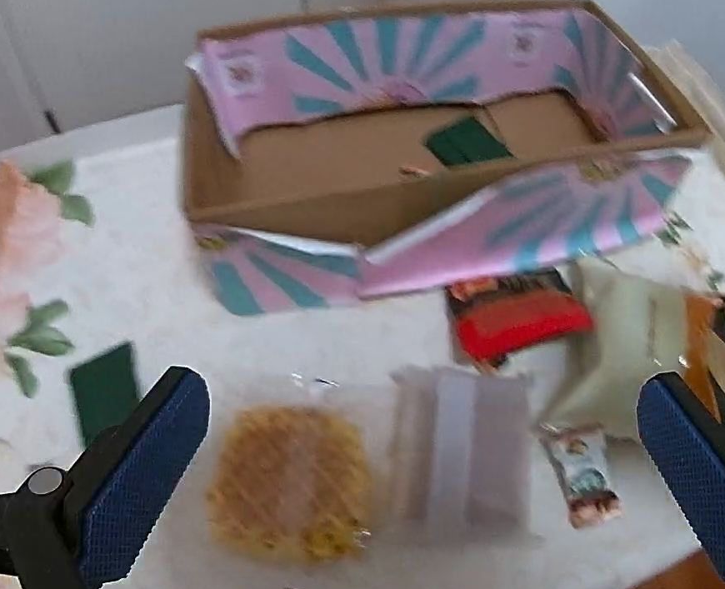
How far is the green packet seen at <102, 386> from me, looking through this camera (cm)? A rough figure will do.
around 29 centimetres
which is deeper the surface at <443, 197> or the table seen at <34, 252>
the table seen at <34, 252>
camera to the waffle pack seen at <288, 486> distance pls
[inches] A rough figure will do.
around 9 inches
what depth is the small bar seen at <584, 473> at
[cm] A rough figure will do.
around 25 centimetres
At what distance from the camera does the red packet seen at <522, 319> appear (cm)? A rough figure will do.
around 28 centimetres
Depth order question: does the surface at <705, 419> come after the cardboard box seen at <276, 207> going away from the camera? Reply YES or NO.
NO
